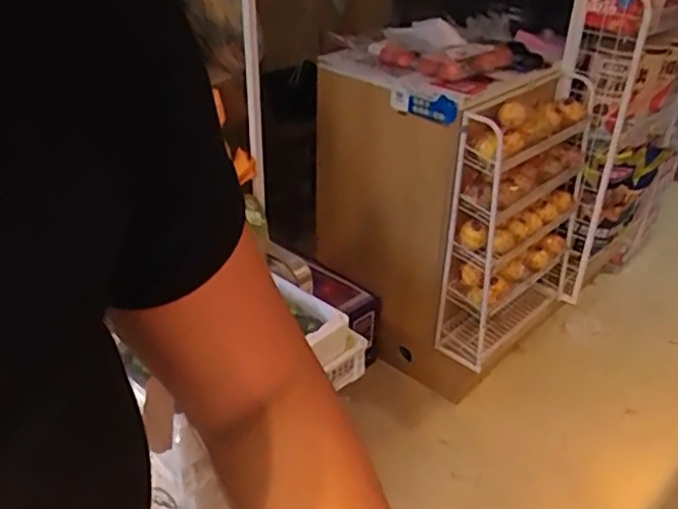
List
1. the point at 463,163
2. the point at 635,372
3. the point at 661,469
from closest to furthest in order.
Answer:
1. the point at 463,163
2. the point at 661,469
3. the point at 635,372

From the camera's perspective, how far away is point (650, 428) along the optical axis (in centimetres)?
175.7

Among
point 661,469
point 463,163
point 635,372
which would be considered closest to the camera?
point 463,163

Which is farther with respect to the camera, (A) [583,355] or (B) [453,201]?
(A) [583,355]

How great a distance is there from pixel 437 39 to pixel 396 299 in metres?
0.686

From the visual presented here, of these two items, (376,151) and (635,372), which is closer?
(376,151)

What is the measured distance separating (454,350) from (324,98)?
0.755m

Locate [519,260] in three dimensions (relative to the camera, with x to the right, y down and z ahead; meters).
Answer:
(0.479, 0.015, 1.778)

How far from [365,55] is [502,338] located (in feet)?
2.695

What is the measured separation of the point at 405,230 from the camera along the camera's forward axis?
1718 millimetres

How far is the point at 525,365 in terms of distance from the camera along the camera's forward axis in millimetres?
2040

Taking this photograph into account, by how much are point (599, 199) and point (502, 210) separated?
15.41 inches

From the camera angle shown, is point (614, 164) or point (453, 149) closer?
point (453, 149)

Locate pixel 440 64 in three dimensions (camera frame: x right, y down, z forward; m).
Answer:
(0.237, -0.442, 1.559)

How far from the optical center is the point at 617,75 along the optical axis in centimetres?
165.1

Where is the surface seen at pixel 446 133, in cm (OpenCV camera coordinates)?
(24.2, -27.1, 149.9)

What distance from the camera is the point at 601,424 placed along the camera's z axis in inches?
72.24

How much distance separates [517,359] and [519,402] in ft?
0.509

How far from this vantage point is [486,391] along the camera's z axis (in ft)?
6.355

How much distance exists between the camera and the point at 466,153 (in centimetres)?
148.3

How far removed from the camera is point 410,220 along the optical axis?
5.550 feet

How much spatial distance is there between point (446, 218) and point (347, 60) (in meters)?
0.471

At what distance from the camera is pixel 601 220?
184.4 cm
